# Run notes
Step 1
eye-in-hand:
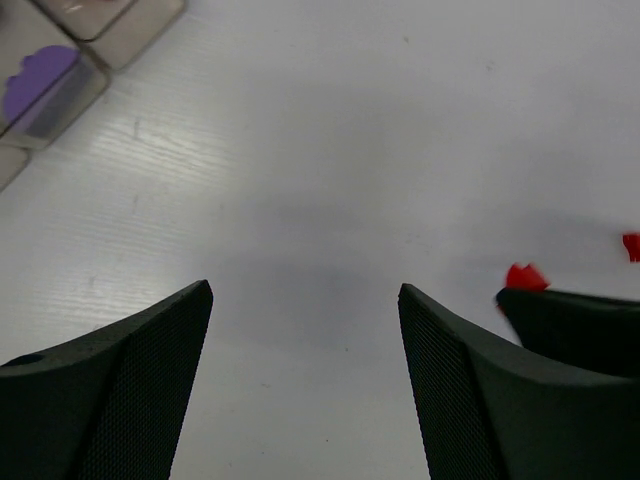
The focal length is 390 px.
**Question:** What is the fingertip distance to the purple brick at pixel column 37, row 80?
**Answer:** 22 centimetres

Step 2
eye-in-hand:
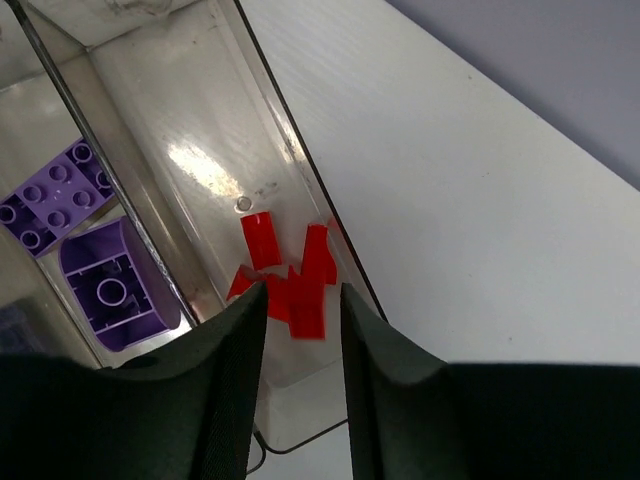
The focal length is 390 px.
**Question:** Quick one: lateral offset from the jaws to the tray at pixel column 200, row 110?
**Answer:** 6 centimetres left

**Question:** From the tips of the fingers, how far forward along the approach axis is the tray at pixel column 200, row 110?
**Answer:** 11 centimetres

